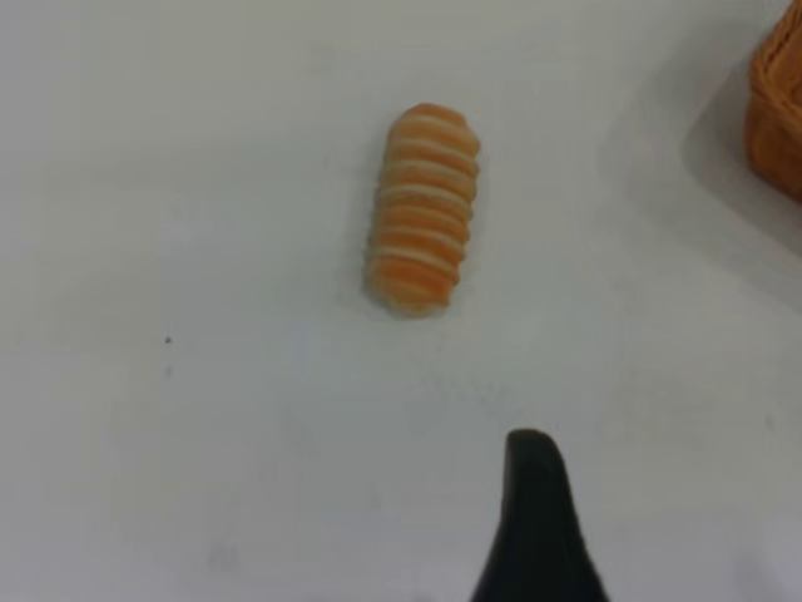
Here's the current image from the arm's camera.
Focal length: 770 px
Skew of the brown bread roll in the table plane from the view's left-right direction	82°
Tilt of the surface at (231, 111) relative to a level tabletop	0°
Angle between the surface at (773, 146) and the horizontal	78°
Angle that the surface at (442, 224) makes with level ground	22°
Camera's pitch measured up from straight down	24°
